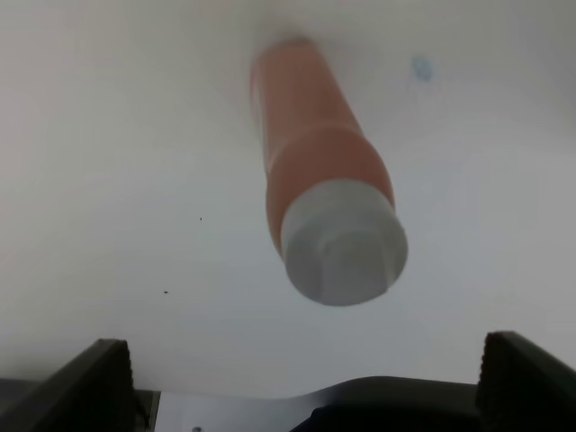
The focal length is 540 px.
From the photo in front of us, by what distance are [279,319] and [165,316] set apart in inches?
2.21

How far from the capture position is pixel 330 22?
0.647 ft

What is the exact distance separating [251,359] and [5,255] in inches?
5.03

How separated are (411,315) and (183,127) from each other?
0.501 feet

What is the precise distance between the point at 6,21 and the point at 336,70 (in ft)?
0.378

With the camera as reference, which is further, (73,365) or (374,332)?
(374,332)

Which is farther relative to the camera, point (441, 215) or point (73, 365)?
point (441, 215)

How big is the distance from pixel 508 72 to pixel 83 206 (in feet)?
0.589

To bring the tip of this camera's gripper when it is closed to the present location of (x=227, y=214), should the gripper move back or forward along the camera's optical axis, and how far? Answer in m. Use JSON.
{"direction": "forward", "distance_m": 0.114}

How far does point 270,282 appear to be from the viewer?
0.857 feet

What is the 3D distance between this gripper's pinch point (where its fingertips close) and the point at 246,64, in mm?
120

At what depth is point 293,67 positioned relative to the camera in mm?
174

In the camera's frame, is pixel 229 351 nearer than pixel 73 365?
No

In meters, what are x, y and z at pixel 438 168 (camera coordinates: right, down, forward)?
(0.063, -0.022, 0.235)

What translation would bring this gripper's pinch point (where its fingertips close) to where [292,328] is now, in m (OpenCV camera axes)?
(-0.004, 0.026, 0.156)

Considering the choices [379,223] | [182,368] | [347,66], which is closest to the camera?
[379,223]

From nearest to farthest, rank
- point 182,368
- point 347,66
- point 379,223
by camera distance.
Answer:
point 379,223 < point 347,66 < point 182,368

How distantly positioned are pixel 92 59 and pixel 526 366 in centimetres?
16.9

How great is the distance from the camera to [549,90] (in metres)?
0.221

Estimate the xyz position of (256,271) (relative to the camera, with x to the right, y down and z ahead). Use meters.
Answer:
(-0.017, 0.024, 0.257)

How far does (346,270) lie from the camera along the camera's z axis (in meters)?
0.103

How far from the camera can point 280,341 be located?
0.283 metres

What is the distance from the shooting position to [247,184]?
0.753ft

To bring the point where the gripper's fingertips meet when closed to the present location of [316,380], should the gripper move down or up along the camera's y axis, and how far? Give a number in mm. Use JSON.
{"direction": "down", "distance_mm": 58}

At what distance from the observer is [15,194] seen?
22.2cm

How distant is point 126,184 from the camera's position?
0.735 ft

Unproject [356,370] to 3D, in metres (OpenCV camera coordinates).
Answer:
(0.035, 0.083, 0.301)
